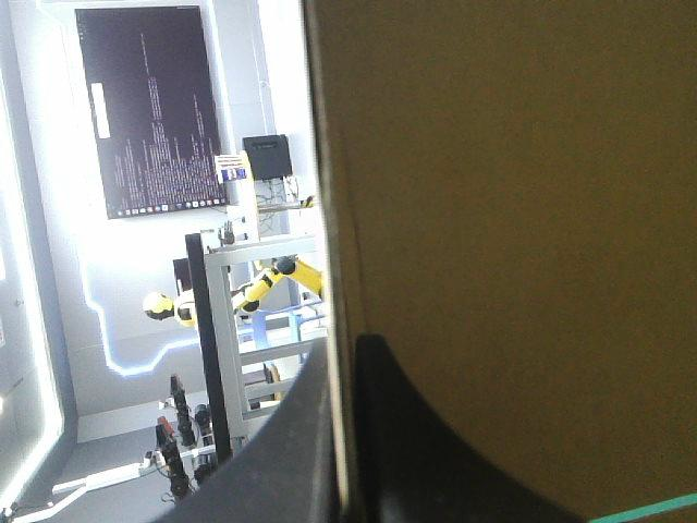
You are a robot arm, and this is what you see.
The camera sees the surface at <303, 425> at a depth of 8cm.
Measured from the camera, the surface at <180, 25> is 449cm away.
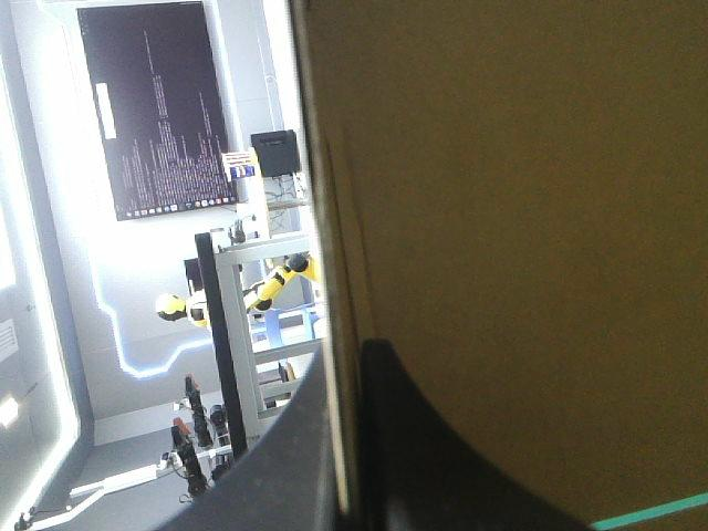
The camera sees the surface at <75, 151> at a depth of 438cm.
Measured from the camera, the surface at <270, 490> is 7cm away.
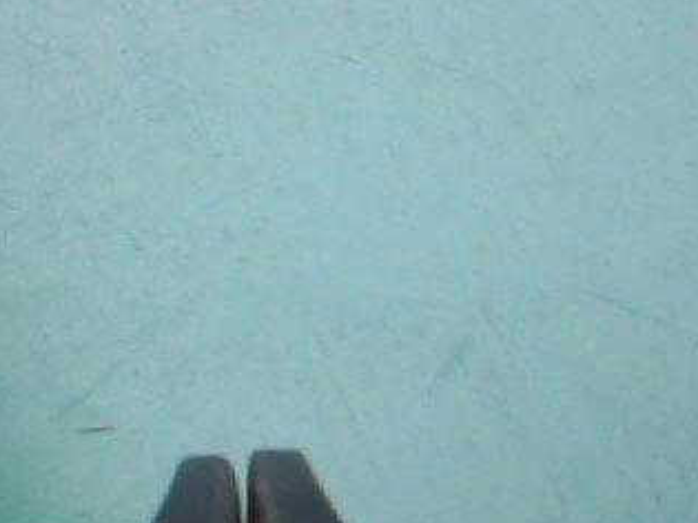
The camera sees the surface at <594, 468> at a depth of 31cm.
Measured from the camera, the surface at <54, 105> is 32cm away.
